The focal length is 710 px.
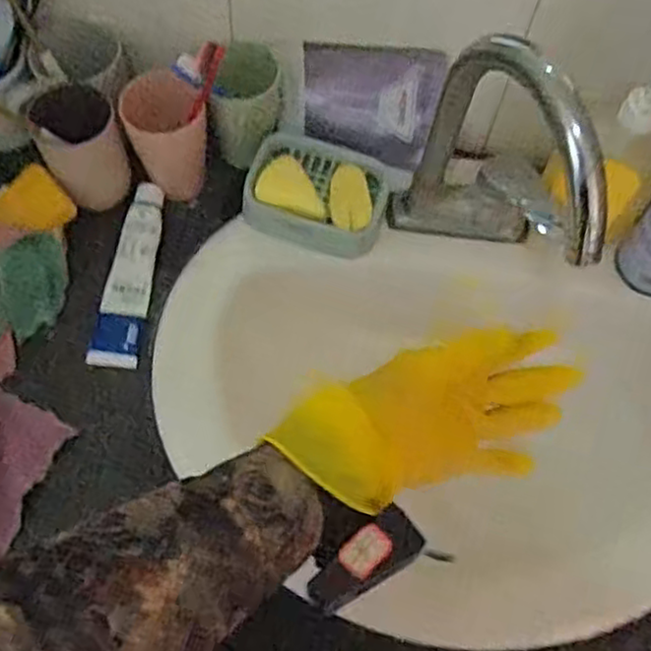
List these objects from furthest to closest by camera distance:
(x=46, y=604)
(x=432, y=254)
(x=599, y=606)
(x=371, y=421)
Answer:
1. (x=432, y=254)
2. (x=599, y=606)
3. (x=371, y=421)
4. (x=46, y=604)

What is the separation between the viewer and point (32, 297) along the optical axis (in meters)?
0.602

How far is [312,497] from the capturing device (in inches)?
14.86

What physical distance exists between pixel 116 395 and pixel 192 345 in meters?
0.074

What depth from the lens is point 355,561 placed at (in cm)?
38.8

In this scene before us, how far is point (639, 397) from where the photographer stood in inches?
23.12

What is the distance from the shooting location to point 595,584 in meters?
0.551

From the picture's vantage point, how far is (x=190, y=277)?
62.2cm

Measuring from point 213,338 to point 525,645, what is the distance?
13.49 inches

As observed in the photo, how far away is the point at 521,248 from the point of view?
65.2cm

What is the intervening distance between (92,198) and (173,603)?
409 millimetres

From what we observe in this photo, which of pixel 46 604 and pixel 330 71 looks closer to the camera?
pixel 46 604

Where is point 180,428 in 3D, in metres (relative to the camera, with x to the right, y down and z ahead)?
(-0.117, 0.084, 0.575)

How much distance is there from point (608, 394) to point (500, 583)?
177mm

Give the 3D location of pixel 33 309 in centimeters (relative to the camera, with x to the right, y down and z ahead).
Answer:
(-24.8, -1.3, 60.2)

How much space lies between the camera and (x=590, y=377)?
59.6cm

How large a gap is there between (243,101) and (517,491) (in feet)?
1.308

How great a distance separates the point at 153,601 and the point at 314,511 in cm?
9.7

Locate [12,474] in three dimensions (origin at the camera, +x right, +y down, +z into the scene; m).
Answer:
(-0.243, 0.115, 0.549)

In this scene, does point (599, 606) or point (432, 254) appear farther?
point (432, 254)

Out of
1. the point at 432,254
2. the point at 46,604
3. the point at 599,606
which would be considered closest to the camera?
the point at 46,604

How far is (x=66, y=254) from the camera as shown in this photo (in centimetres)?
62.0

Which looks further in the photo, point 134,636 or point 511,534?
point 511,534
